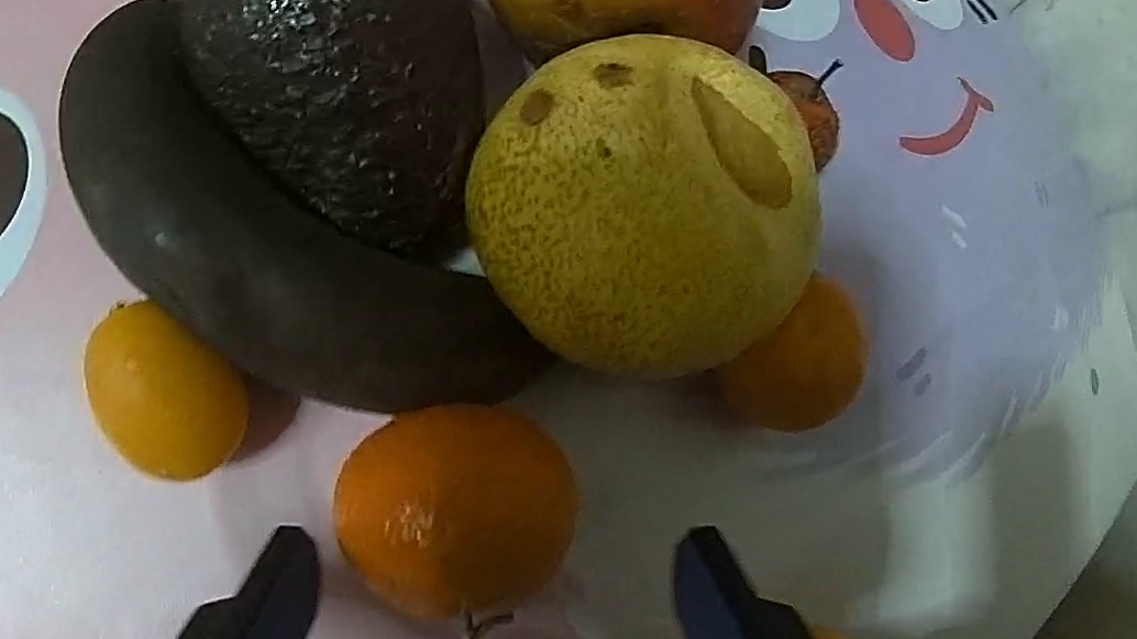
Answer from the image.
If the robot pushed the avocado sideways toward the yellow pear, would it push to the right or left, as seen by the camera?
right
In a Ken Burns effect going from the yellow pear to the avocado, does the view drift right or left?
left
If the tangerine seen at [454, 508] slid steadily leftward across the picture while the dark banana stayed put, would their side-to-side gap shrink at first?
yes
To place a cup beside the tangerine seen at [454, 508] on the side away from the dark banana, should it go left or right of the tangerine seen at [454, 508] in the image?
right
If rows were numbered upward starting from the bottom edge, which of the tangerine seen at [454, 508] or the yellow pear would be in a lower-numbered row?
the tangerine
